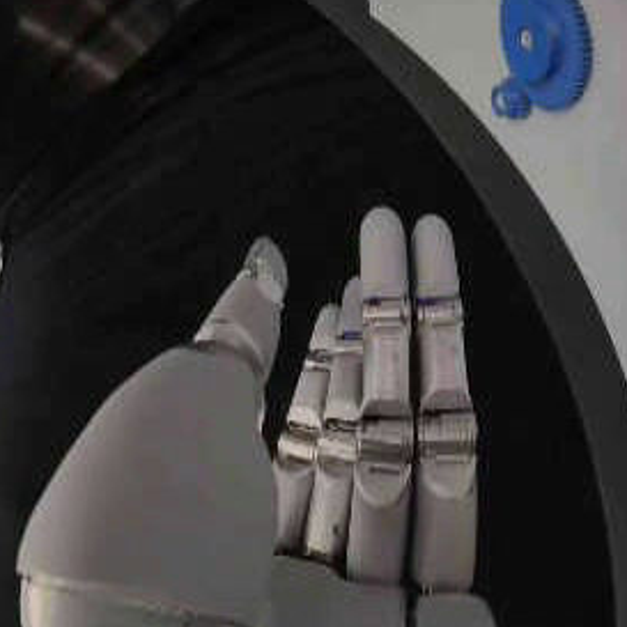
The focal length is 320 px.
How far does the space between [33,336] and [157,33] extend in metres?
1.08

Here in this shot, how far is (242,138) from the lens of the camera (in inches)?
35.02

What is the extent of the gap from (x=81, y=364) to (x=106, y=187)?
0.59 metres

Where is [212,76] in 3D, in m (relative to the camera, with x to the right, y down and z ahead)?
(-0.334, -0.724, 1.033)

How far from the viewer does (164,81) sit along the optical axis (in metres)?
1.03

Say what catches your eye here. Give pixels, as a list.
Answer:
- gear (547, 31)

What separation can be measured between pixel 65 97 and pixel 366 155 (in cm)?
118.1

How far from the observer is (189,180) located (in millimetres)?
898

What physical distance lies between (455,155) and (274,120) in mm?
748

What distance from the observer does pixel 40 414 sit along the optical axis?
0.81 metres

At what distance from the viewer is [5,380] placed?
92.9 cm

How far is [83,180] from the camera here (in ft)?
3.63

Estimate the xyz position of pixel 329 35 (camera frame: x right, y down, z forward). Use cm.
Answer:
(9.4, -75.6, 94.8)

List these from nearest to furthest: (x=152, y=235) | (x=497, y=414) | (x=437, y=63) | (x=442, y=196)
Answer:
(x=437, y=63)
(x=497, y=414)
(x=442, y=196)
(x=152, y=235)

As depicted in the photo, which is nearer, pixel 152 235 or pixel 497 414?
pixel 497 414

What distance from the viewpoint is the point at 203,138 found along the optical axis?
0.94 meters

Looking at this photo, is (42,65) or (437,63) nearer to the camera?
(437,63)

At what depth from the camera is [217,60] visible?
40.26 inches
